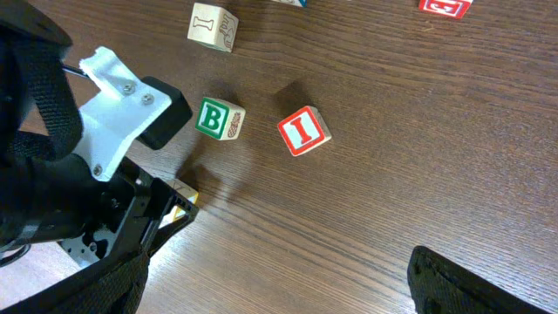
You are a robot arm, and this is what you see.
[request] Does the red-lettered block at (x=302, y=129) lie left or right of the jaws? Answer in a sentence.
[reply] Relative to the end effector, the red-lettered block at (x=302, y=129) falls on the right.
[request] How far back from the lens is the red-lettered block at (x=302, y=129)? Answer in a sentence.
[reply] As far as I can tell, the red-lettered block at (x=302, y=129) is 21.9 cm from the camera.
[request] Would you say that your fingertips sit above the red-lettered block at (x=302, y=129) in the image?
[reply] No.
